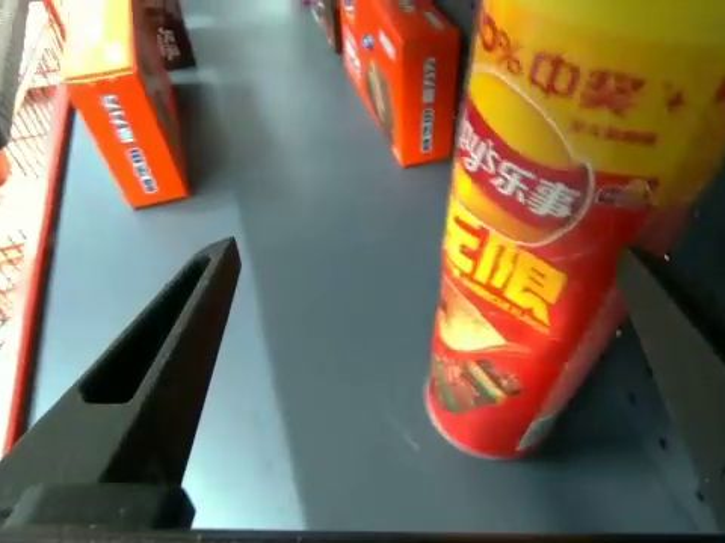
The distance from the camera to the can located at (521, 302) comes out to 0.15 m.
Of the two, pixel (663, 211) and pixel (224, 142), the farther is pixel (224, 142).
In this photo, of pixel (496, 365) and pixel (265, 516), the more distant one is pixel (265, 516).
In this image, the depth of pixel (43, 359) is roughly 0.29 m.
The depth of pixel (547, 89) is 0.10 m.
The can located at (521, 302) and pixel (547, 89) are 0.07 m apart.
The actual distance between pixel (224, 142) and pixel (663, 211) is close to 0.36 m.
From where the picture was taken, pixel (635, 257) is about 0.11 m away.
